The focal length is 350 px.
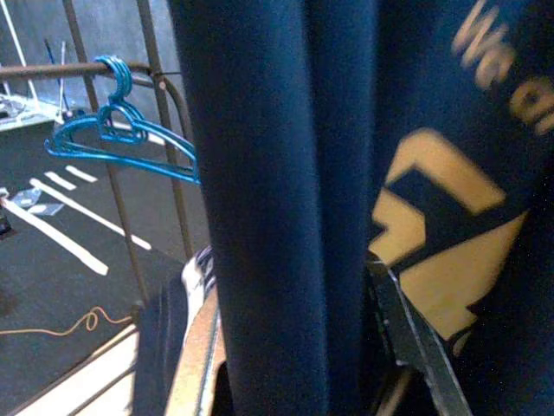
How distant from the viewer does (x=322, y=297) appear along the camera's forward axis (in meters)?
0.062

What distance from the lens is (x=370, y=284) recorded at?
0.249 ft

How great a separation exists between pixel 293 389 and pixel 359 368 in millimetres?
16

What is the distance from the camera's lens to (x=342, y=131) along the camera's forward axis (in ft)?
0.206

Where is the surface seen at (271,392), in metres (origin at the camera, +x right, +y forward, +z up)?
(-0.001, 0.061, -0.032)

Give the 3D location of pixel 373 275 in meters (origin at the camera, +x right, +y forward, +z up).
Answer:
(0.021, 0.078, -0.015)

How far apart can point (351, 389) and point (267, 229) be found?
0.128ft

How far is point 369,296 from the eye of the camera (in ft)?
0.246

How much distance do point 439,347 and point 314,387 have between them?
25 mm

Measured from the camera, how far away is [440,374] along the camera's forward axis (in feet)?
0.202

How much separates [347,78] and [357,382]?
0.059m

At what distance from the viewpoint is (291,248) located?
0.060 metres

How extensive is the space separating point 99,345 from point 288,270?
117.8 cm

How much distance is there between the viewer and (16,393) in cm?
92.6

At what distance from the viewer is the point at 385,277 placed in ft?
0.255

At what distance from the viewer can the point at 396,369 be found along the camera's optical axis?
0.063 m

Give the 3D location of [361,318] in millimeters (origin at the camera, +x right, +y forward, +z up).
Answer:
(17, 72, -23)
